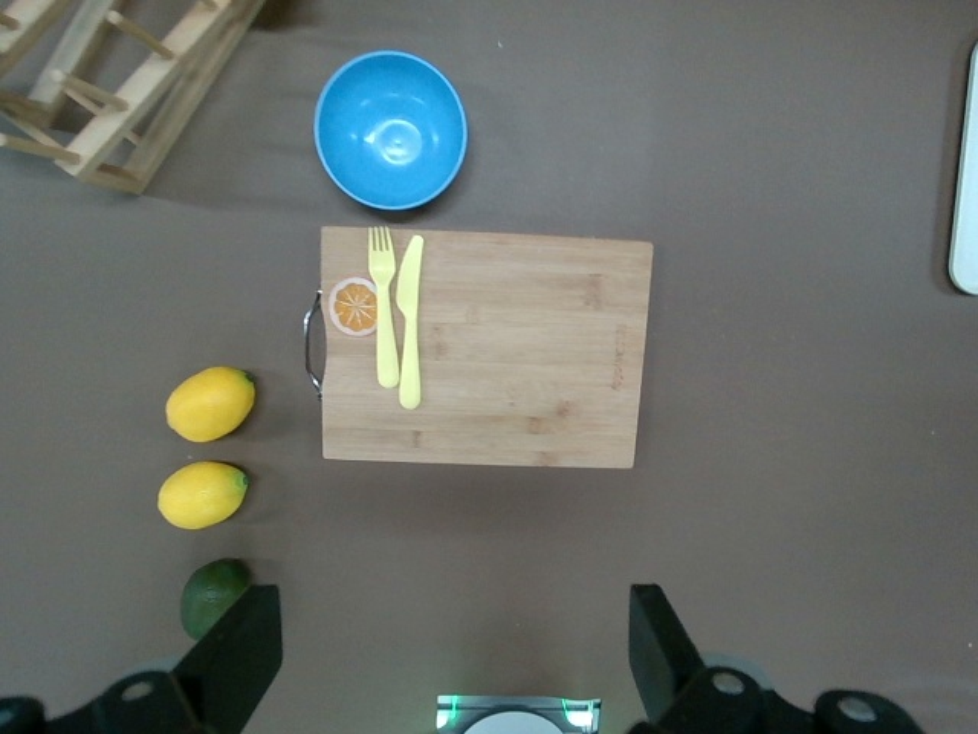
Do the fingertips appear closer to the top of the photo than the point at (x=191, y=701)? Yes.
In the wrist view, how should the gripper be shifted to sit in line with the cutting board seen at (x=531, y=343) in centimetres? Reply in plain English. The sideways and vertical offset from the gripper's axis to the cutting board is 4.7 cm right and 5.4 cm up.
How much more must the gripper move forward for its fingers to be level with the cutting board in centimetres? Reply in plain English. The remaining forward travel before the fingers are even with the cutting board is 44.3 cm.
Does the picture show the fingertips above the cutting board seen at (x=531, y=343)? No.
